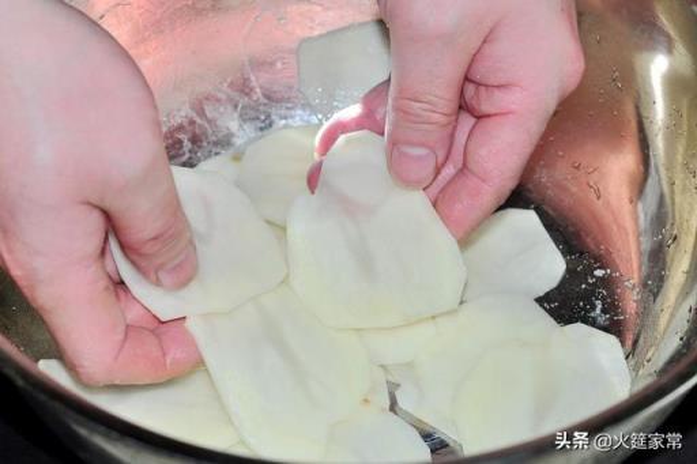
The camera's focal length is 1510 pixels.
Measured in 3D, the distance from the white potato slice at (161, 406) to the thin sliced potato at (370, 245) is 8.5 cm.
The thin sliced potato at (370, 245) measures 5.2 cm across.
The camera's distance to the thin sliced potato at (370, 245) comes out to 49.0 cm.
